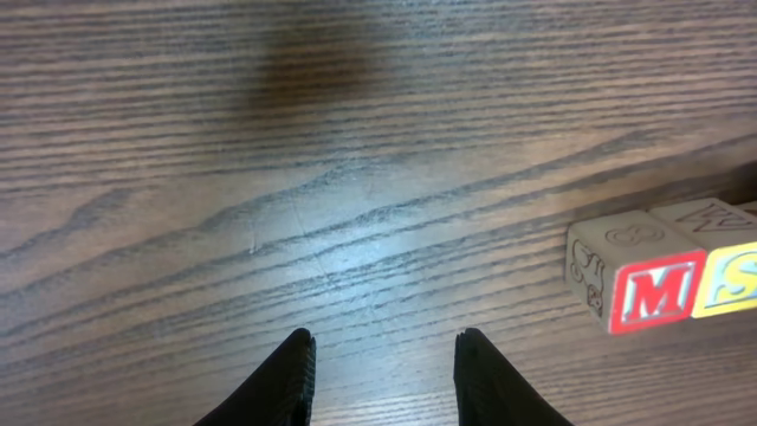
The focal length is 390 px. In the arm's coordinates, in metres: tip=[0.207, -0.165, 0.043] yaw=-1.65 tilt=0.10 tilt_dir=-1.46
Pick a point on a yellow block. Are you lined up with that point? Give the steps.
Yellow block: pixel (726, 295)
Going straight down, the gripper lands at: (364, 242)
Error right in the image ≈ 0.124 m
Error up in the image ≈ -0.009 m
Image right, in the arm's axes = (cos(yaw), sin(yaw)) = (cos(-1.65), sin(-1.65)) = (-0.079, -0.997)
Image up, in the arm's axes = (-sin(yaw), cos(yaw)) = (0.997, -0.079)
Move = error right × image right + error up × image up = 0.124 × (-0.079, -0.997) + (-0.009) × (0.997, -0.079) = (-0.019, -0.123) m
New position = tip + move = (0.207, -0.165) + (-0.019, -0.123) = (0.188, -0.288) m
Length of the move = √((-0.019)² + (-0.123)²) = 0.124 m
Lined up (within 0.02 m)? 0.124 ≥ 0.02, so no
